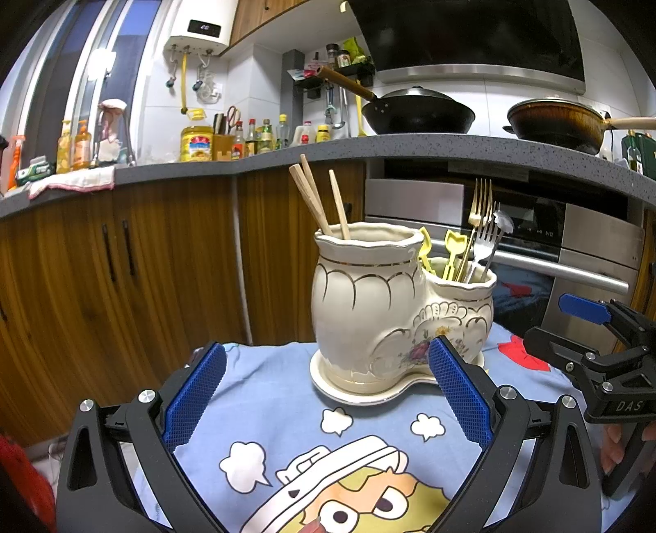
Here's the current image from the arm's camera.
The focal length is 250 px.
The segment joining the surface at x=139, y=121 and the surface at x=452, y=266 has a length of 141.2 centimetres.
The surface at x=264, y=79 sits 101.0 centimetres from the camera.
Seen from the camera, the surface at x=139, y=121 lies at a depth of 81.5 centimetres.
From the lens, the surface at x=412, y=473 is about 13.4 centimetres away.
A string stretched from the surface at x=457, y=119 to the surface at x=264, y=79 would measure 102.1 centimetres.
